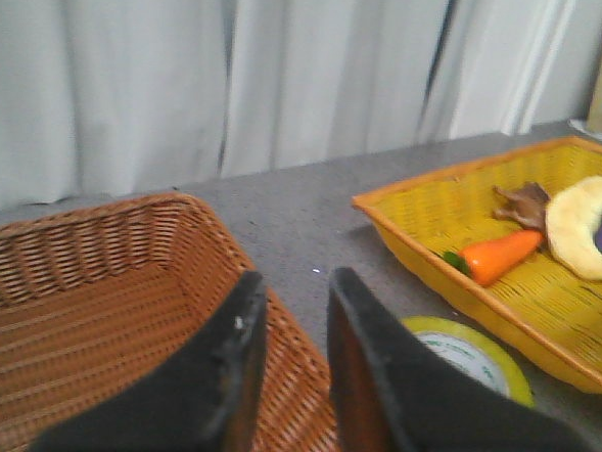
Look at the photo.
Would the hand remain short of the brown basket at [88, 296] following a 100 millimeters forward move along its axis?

yes

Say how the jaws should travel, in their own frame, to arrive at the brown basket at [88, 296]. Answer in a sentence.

It's 171 millimeters to the left, 163 millimeters down and 271 millimeters forward in the gripper's frame.

